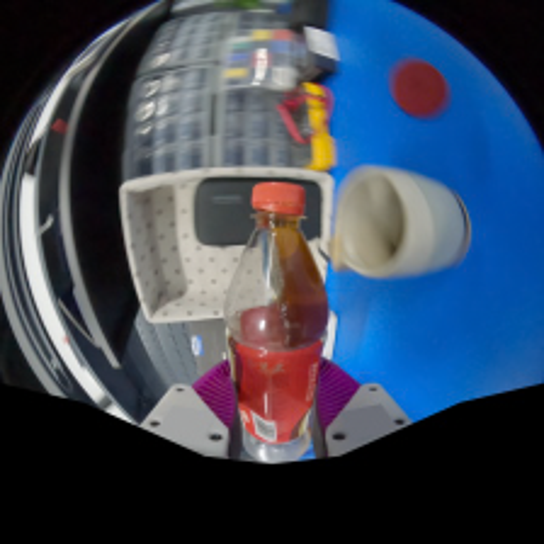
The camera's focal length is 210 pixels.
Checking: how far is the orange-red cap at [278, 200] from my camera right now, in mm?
90mm
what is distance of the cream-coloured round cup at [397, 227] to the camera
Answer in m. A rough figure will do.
0.16m
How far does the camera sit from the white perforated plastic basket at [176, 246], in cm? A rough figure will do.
37cm
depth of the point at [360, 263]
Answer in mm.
151mm
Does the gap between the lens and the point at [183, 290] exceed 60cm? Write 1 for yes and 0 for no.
0
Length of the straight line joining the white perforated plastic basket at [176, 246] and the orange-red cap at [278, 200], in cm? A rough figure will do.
34cm
